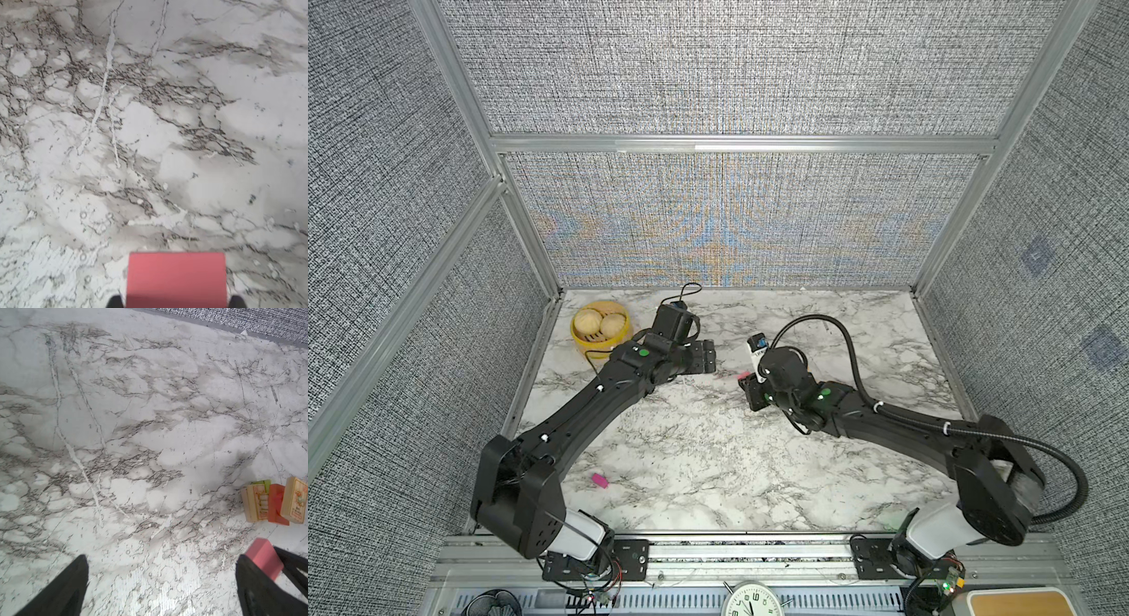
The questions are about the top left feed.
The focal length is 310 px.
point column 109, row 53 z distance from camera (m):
0.316
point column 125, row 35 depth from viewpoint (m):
0.320
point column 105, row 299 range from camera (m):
0.236
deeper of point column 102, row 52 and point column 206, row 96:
point column 102, row 52
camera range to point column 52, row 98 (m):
0.310
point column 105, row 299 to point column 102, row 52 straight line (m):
0.214
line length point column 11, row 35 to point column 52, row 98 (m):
0.104
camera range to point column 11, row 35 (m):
0.353
